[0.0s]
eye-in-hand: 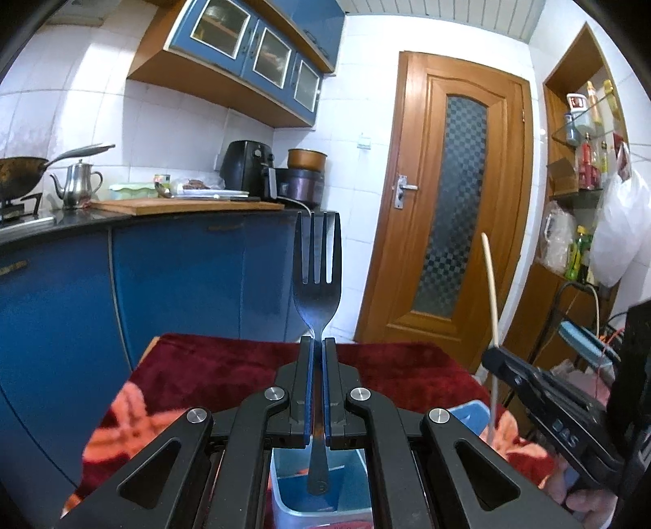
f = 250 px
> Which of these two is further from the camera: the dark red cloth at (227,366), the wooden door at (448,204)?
The wooden door
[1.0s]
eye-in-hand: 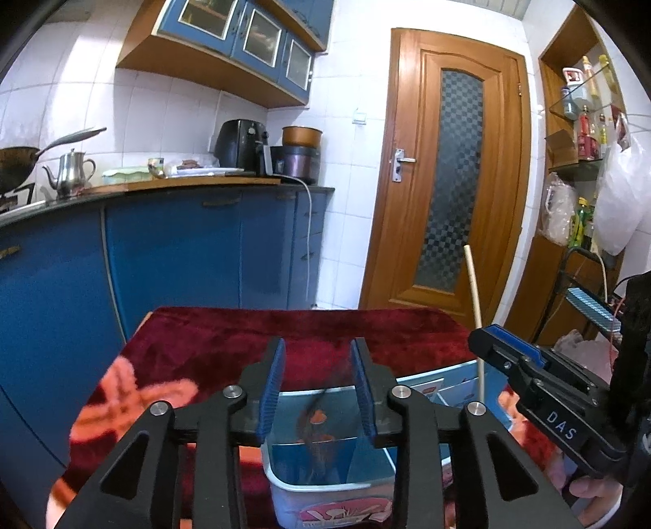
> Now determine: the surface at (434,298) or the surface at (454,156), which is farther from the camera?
The surface at (434,298)
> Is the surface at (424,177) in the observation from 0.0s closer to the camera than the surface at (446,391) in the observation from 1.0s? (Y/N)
N
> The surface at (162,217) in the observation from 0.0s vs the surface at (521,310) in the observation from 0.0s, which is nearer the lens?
The surface at (162,217) in the observation from 0.0s
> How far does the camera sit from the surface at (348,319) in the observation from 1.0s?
Approx. 41.6 cm
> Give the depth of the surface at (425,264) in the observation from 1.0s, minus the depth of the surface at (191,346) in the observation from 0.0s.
95.2 cm
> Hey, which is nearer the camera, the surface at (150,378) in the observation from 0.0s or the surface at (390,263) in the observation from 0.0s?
The surface at (150,378) in the observation from 0.0s
